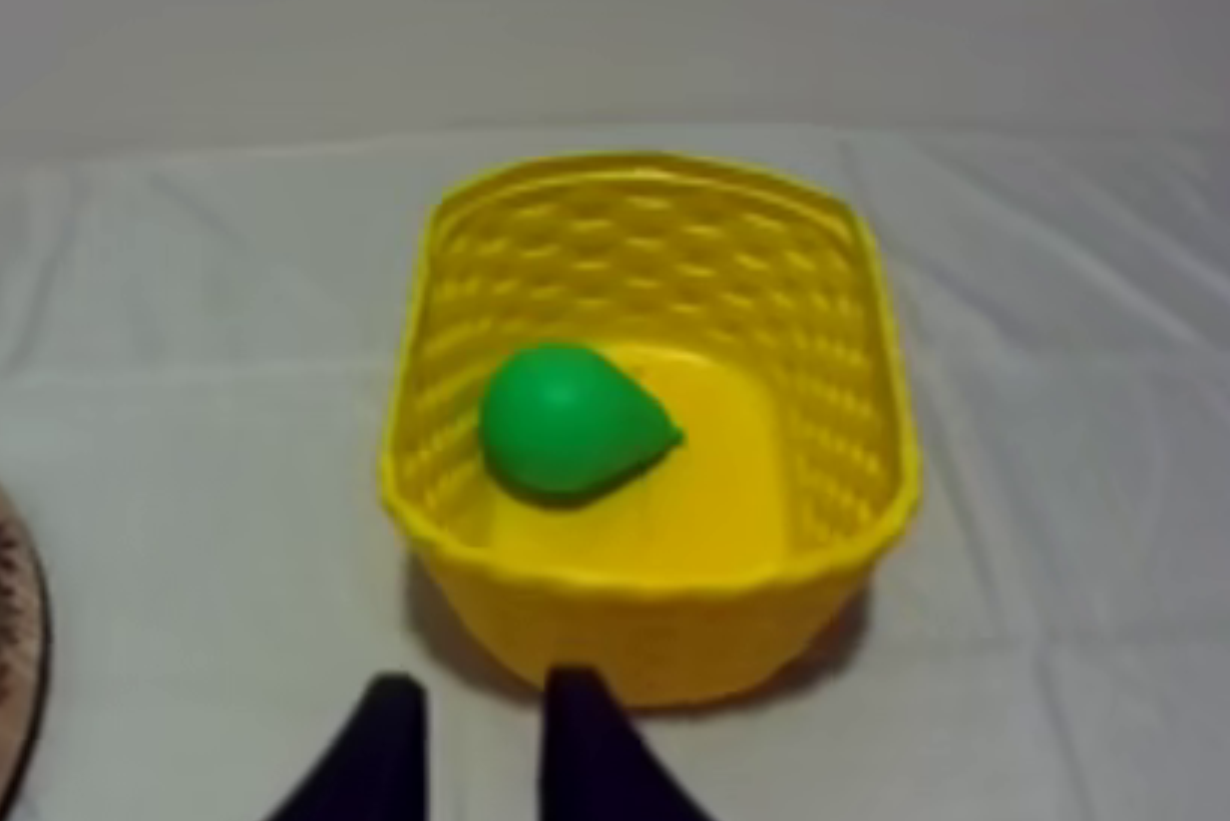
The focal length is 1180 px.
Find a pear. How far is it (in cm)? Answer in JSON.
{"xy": [575, 428], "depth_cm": 45.8}
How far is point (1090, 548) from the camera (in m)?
0.474
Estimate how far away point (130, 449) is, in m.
0.513
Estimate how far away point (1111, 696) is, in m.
0.427
